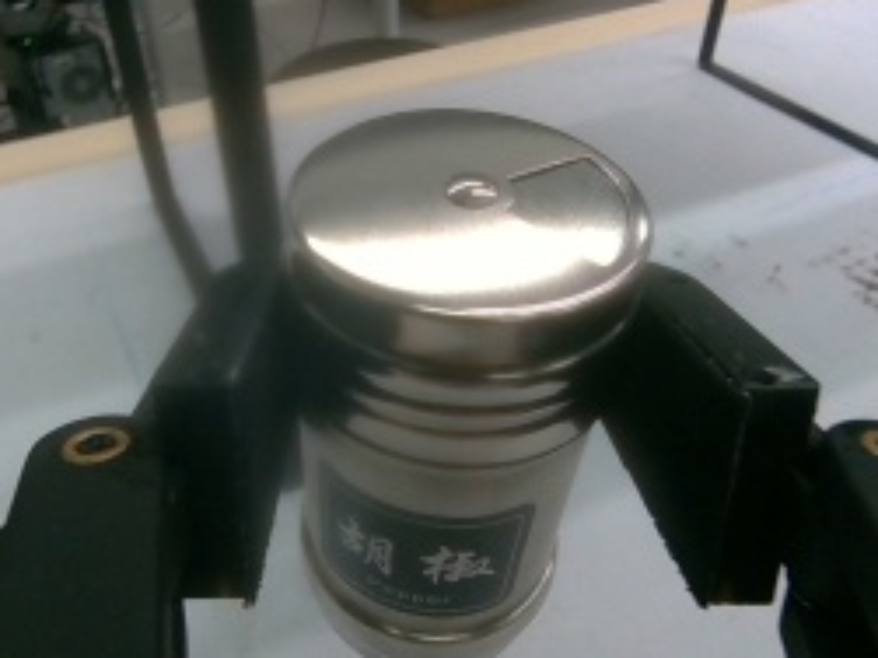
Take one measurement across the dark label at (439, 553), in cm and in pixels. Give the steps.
Physical size ≈ 2.4 cm
Edges: (322, 531), (514, 567)
Apparent size = √((514 − 322)² + (567 − 531)²) = 195 px
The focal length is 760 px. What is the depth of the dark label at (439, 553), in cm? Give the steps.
Distance from the camera = focal length × physical size / apparent size = 760 × 2.4 / 195 = 9.4 cm
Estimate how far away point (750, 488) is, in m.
0.072
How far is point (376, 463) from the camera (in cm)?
8.0
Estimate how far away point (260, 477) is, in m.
0.078
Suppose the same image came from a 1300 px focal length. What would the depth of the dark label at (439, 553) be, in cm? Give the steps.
Distance from the camera = focal length × physical size / apparent size = 1300 × 2.4 / 195 = 16.0 cm
